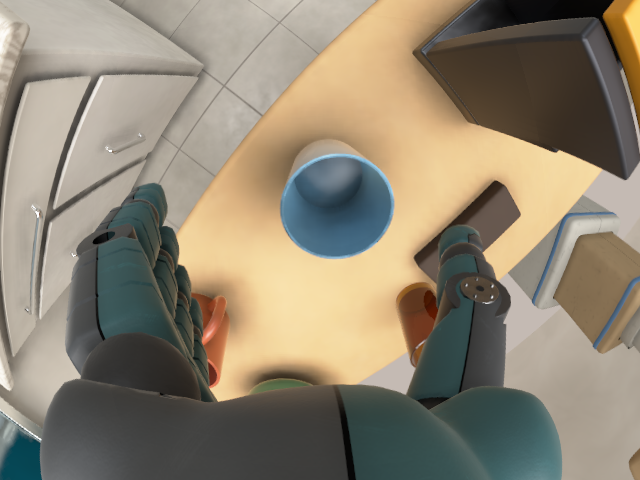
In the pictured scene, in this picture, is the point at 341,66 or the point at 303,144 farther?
the point at 303,144

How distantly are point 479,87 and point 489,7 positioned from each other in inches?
4.14

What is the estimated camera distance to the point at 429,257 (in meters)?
0.29

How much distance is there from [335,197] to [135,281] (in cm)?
21.8

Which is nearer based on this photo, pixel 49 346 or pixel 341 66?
pixel 341 66

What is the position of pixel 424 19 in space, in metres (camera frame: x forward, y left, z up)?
(0.192, -0.092, 0.195)

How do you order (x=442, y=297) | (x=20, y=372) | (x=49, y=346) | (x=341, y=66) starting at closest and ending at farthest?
(x=442, y=297) → (x=341, y=66) → (x=20, y=372) → (x=49, y=346)

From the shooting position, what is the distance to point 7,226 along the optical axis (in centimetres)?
29.3

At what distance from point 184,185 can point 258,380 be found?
90.2 centimetres

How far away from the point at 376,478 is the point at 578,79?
0.481 ft

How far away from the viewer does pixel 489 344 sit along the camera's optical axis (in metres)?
0.09

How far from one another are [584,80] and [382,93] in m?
0.18

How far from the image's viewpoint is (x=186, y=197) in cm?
108.8

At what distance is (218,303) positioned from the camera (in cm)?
27.7

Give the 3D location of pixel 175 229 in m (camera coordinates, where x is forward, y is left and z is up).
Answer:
(1.155, 0.631, 0.046)

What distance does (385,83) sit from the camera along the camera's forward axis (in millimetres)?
222

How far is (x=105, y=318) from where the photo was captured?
0.157 ft

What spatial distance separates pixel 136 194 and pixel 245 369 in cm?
35.1

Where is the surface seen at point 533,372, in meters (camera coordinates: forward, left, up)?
(1.550, -1.557, -0.967)

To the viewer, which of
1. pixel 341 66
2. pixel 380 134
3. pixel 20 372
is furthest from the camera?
pixel 20 372

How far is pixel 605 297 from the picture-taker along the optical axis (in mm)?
375

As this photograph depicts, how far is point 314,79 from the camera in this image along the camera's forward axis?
219mm
